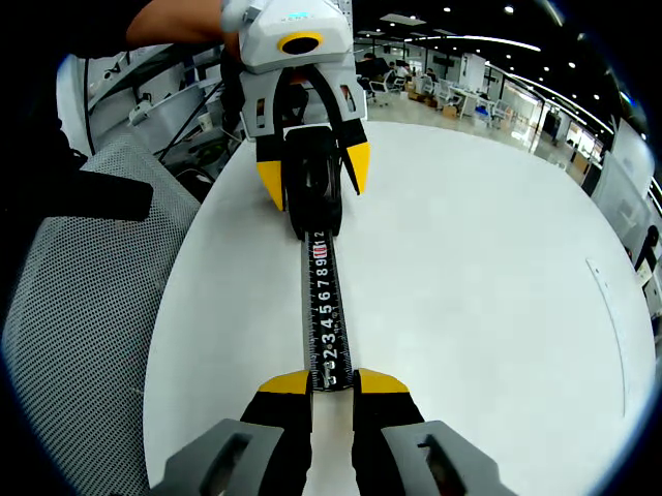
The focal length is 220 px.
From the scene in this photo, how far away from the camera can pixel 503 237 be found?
0.630 feet

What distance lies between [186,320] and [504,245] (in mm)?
319

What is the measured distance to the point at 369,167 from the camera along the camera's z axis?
0.890ft

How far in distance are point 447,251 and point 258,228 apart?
18.7cm

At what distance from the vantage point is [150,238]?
190 mm

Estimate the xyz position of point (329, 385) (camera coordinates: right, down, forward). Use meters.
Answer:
(-0.003, 0.068, 0.107)

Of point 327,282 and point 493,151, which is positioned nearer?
point 327,282

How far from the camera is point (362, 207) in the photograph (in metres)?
0.22

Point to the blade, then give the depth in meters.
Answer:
(323, 311), 0.140 meters

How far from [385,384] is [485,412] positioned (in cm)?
10.0

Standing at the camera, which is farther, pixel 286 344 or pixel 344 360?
pixel 286 344

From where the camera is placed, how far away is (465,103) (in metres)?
2.57

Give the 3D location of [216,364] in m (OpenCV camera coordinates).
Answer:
(-0.085, 0.074, 0.130)

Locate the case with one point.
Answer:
(311, 190)

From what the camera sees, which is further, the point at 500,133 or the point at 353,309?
the point at 500,133

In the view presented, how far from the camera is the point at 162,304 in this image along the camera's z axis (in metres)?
0.16

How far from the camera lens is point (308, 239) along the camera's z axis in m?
0.18

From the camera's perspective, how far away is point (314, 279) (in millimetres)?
157

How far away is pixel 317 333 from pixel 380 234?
111 millimetres
